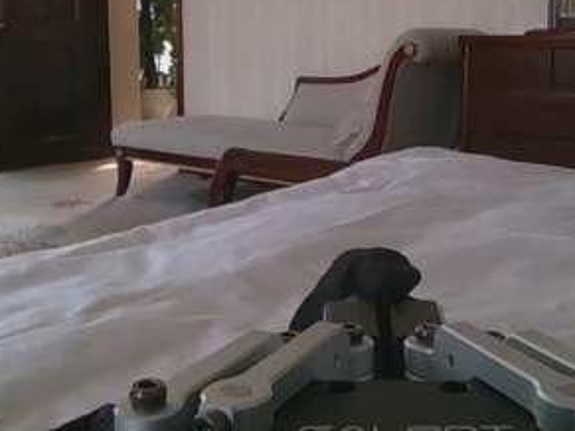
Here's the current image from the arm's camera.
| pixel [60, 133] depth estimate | 510.7 centimeters. |
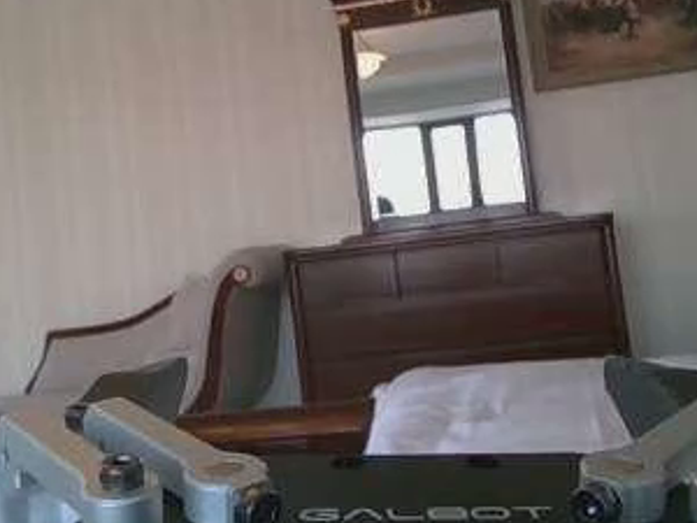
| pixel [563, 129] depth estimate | 352.3 centimeters. |
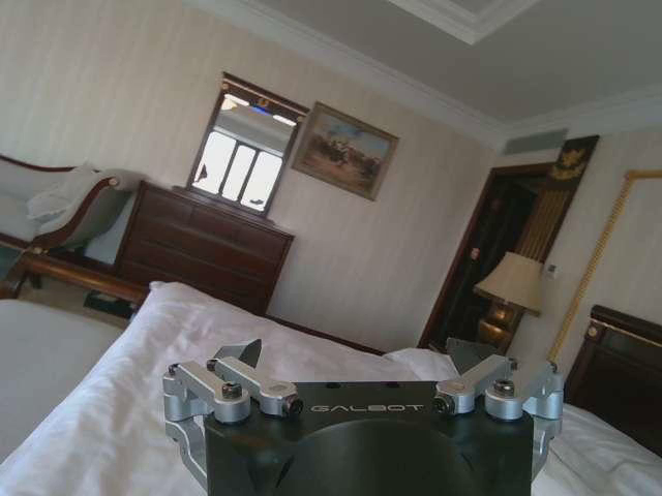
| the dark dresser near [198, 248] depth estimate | 293.9 centimeters. |
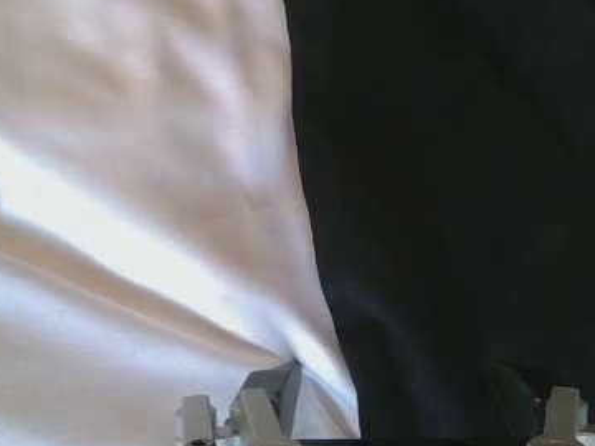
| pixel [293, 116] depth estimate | 23.2 centimeters. |
